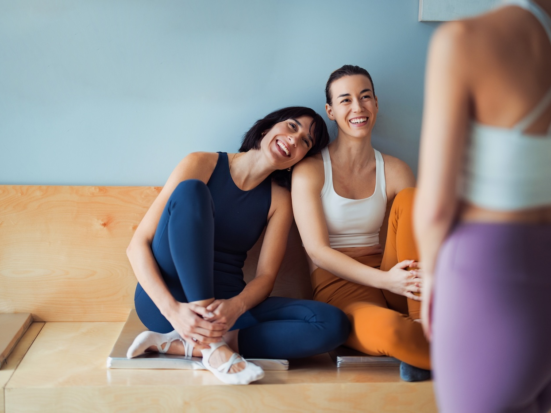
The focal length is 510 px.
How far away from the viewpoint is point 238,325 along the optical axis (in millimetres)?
1670

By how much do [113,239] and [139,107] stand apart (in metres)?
0.53

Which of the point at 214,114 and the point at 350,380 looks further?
the point at 214,114

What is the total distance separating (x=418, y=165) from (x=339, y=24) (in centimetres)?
66

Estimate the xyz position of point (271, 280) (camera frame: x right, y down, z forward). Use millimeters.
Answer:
(-12, 260, 1770)

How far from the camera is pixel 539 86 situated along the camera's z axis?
0.76 meters

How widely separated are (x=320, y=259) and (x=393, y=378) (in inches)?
17.7

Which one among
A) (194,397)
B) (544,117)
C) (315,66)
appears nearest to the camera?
(544,117)

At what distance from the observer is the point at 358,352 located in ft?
5.45

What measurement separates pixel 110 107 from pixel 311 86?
794mm

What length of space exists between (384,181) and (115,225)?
1048 millimetres

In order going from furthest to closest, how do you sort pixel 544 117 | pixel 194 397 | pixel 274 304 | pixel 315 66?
pixel 315 66, pixel 274 304, pixel 194 397, pixel 544 117

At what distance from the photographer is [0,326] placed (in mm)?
1784

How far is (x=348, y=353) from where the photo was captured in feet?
5.42

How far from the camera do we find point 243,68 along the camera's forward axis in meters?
1.99

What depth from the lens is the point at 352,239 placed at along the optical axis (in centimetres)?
186

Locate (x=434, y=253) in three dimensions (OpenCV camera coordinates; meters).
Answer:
(0.26, 0.08, 0.84)

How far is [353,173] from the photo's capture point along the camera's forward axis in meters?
1.90

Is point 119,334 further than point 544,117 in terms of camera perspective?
Yes

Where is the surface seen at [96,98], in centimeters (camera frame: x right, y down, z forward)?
(-69, -42, 194)

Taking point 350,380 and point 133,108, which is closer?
point 350,380

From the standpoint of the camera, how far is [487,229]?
78 cm

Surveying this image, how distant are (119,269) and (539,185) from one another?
1.59 meters
